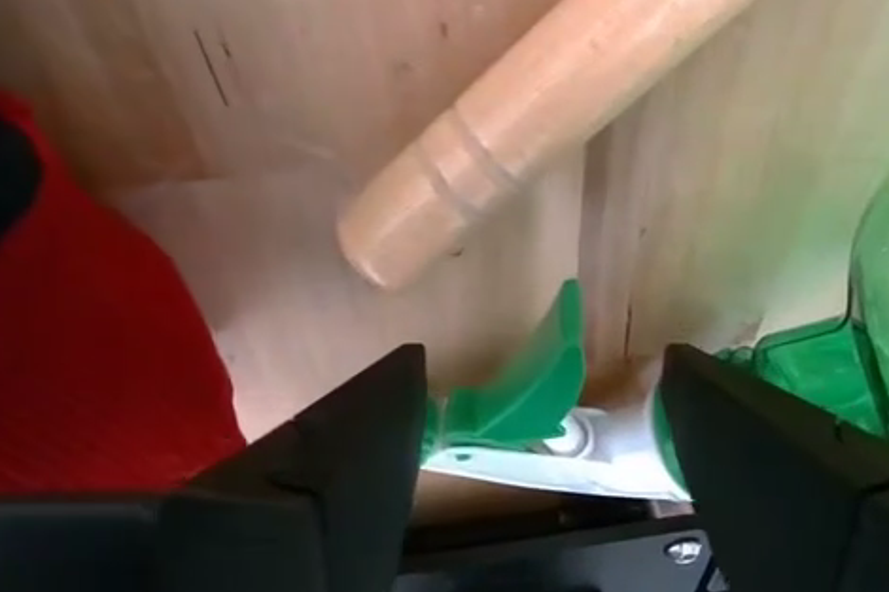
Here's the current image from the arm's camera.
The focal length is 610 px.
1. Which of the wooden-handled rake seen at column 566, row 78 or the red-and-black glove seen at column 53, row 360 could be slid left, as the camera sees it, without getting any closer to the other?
The red-and-black glove.
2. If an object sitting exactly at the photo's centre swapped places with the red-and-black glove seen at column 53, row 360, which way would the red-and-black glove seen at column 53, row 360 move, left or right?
Right.
